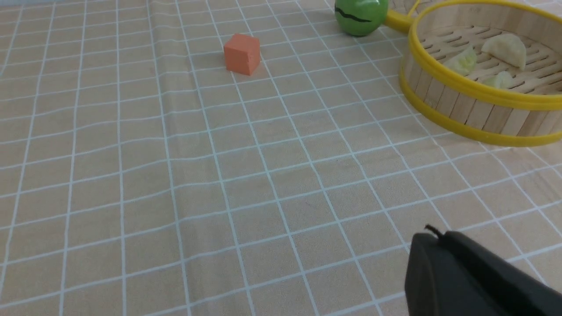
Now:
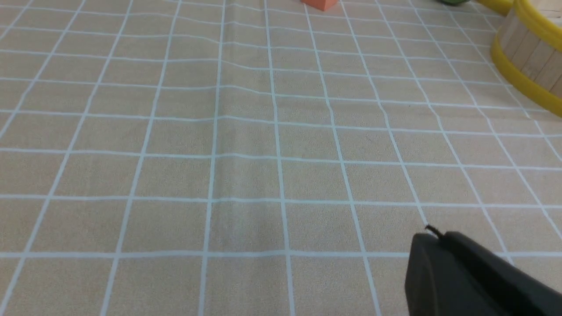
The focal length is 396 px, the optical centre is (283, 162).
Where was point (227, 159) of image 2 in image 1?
[194, 260]
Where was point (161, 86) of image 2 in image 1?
[123, 200]
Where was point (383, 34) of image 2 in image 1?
[305, 87]
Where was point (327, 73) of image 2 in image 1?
[263, 145]
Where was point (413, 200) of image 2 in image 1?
[350, 254]
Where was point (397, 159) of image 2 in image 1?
[333, 218]
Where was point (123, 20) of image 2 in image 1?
[73, 137]
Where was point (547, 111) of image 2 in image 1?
[451, 133]
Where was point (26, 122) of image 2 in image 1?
[18, 272]
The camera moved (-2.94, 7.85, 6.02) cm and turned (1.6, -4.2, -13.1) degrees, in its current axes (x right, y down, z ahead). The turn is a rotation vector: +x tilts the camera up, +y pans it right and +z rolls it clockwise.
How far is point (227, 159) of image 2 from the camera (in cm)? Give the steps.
Same point in image 1: (194, 260)
Lens distortion: small
Without the rotation = (194, 260) rotated by (-1.6, 4.2, 13.1) degrees = (202, 251)
Parallax in y = 251 - 159 = 92 px
Pixels from centre = 251 - 162 = 89 px
Depth = (focal length * move down - pixels from centre * move ahead) / parallax = (396 * 7.85 - 89 * 6.02) / 92 = (3108.6 - 535.78) / 92 = 2572.82 / 92 = 28.0 cm
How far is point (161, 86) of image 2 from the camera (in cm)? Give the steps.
Same point in image 1: (123, 200)
Lens distortion: small
Without the rotation = (123, 200) rotated by (-1.6, 4.2, 13.1) degrees = (150, 177)
Parallax in y = 177 - 86 = 91 px
Pixels from centre = 177 - 162 = 15 px
Depth = (focal length * move down - pixels from centre * move ahead) / parallax = (396 * 7.85 - 15 * 6.02) / 91 = (3108.6 - 90.3) / 91 = 3018.3 / 91 = 33.2 cm
